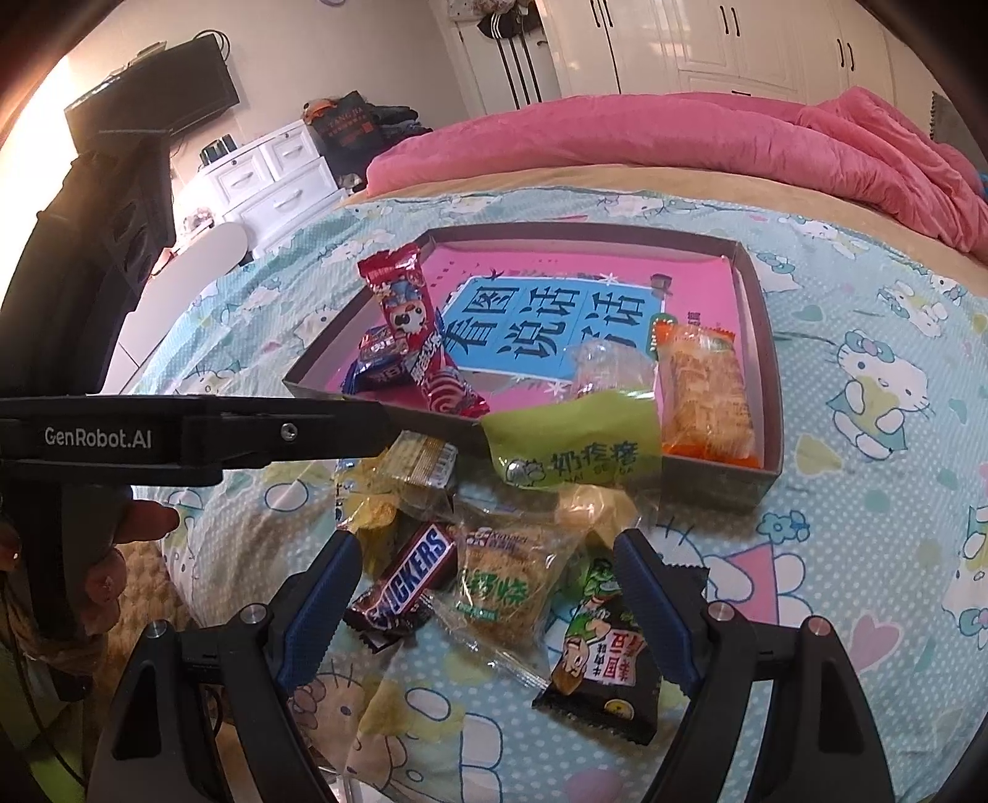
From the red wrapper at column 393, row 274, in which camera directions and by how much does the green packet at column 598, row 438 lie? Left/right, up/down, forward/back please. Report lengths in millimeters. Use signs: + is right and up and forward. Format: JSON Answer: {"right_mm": 99, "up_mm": -95, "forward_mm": -58}
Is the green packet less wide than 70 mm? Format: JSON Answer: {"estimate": true}
